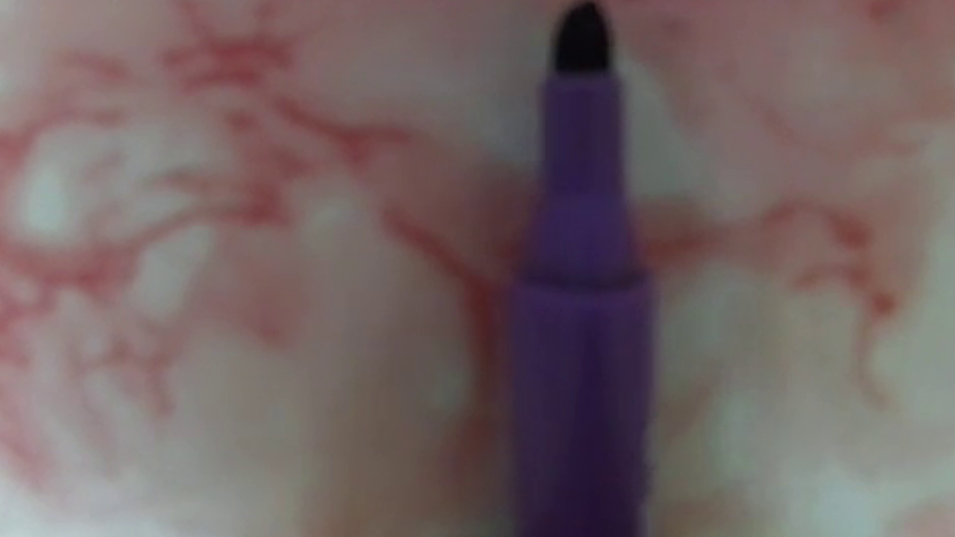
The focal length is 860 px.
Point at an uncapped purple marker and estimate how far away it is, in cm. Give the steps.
Pixel: (583, 383)
Edges: (512, 423), (648, 423)
Span in pixels = 648 - 512 = 136 px
Physical span ~ 1.3 cm
Distance = focal length * physical span / span in pixels = 860 * 1.3 / 136 = 8.2 cm
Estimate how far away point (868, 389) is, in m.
0.099
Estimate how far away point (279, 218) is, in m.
0.083
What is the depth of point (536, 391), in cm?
7.8
